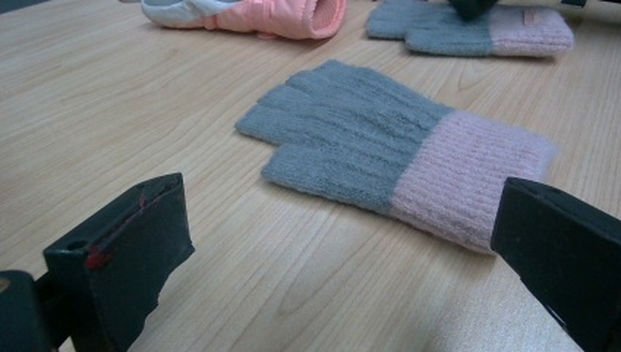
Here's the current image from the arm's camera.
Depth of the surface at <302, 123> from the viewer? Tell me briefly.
The camera sees the surface at <302, 123> at a depth of 18.2 centimetres.

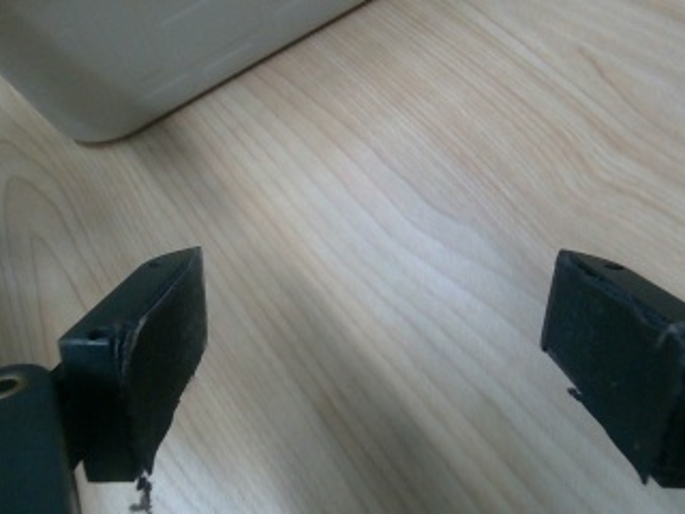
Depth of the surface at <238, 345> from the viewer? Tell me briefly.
The camera sees the surface at <238, 345> at a depth of 14.9 centimetres.

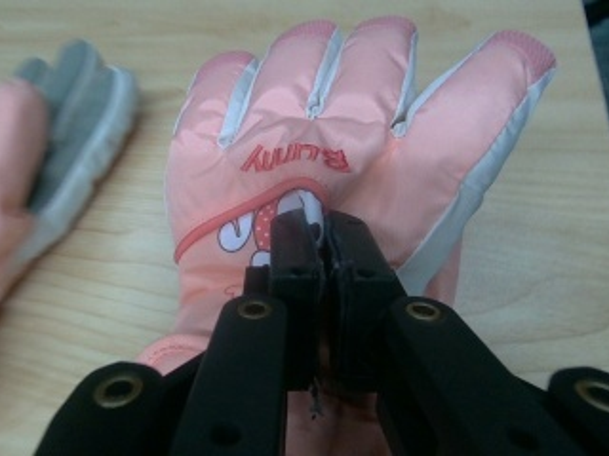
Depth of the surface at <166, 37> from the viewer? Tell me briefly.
The camera sees the surface at <166, 37> at a depth of 26.7 centimetres.

